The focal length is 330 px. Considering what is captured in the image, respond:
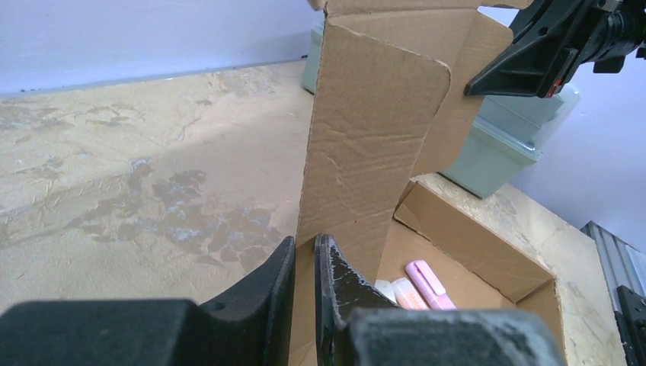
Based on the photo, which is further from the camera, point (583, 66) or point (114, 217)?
point (583, 66)

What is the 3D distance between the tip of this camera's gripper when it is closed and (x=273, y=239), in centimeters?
18.6

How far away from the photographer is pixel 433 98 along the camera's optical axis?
0.134 metres

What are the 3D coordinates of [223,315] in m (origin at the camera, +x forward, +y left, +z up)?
(0.066, 0.021, -0.026)

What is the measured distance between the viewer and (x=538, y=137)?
1.578 feet

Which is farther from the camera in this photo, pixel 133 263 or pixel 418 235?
pixel 418 235

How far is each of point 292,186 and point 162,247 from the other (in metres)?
0.166

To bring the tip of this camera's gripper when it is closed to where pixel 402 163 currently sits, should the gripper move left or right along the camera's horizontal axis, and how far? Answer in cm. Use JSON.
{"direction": "right", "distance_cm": 4.2}

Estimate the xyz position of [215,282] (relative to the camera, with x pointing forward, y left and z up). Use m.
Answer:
(0.270, 0.093, -0.080)

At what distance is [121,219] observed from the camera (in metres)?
0.278

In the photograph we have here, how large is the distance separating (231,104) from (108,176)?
219mm

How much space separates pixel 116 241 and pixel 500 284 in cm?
40.2

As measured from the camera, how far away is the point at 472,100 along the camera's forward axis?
329mm

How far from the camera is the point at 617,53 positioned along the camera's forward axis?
339 millimetres

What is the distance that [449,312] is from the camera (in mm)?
34

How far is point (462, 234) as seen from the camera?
38.1 cm

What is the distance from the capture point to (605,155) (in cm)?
62.2

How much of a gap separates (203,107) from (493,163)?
1.468 ft

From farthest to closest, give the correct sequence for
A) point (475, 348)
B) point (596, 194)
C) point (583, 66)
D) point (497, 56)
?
point (596, 194) → point (583, 66) → point (497, 56) → point (475, 348)

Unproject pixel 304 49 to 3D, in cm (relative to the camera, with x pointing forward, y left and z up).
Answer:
(78.2, 5.7, 32.8)

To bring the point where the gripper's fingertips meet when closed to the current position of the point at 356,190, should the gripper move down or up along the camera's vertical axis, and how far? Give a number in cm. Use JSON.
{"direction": "up", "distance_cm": 2.2}

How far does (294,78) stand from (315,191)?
0.568 metres

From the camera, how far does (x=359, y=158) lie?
5.24 inches

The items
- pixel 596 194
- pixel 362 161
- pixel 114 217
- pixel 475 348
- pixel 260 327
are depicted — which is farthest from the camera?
pixel 596 194

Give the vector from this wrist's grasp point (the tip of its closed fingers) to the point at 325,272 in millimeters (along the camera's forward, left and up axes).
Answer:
(-48, -7, -2)

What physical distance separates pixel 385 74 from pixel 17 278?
0.885 feet

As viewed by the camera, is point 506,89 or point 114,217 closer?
point 114,217
